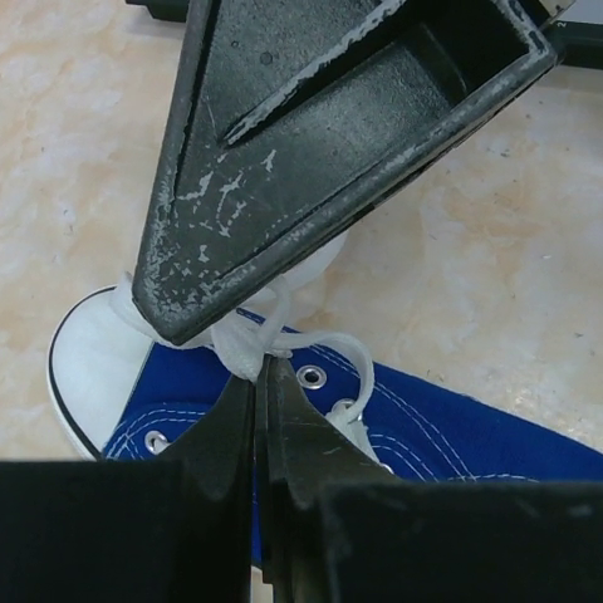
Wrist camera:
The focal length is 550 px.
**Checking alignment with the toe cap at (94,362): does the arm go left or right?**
Left

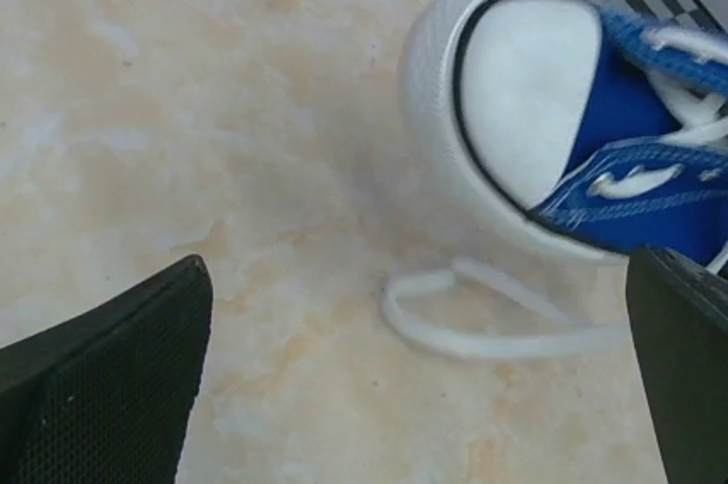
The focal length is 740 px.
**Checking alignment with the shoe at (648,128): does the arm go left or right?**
Right

